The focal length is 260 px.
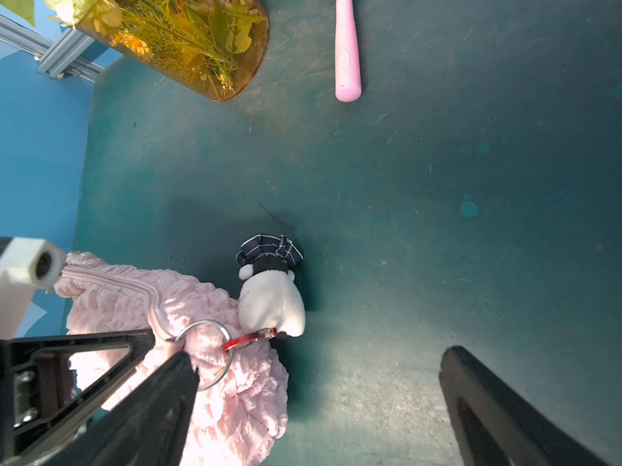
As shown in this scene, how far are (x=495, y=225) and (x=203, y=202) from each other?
1.130ft

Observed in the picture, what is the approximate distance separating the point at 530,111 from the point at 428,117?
70 mm

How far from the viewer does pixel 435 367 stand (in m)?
0.209

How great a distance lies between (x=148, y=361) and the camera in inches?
7.93

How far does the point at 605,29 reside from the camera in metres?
0.170

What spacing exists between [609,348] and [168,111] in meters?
0.587

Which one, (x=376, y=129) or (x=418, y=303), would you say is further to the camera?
(x=376, y=129)

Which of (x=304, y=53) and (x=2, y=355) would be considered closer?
(x=2, y=355)

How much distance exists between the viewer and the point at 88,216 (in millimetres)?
589

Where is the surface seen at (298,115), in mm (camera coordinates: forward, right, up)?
(299, -14, 128)

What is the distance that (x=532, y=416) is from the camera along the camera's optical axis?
0.063 meters

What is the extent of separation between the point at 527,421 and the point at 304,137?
277 mm

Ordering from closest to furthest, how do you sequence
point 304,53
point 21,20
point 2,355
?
point 2,355 < point 304,53 < point 21,20

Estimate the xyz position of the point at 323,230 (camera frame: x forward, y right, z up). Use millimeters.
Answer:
(270, 13, 4)

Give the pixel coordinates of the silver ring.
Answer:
[219, 378]

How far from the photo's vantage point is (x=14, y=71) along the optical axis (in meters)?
0.567

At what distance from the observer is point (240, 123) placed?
1.151 ft

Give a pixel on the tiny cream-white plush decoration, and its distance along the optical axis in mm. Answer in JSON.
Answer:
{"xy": [271, 300], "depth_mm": 226}

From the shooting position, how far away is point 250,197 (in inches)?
12.88

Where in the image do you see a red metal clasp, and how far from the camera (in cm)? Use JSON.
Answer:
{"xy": [250, 339], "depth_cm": 21.5}
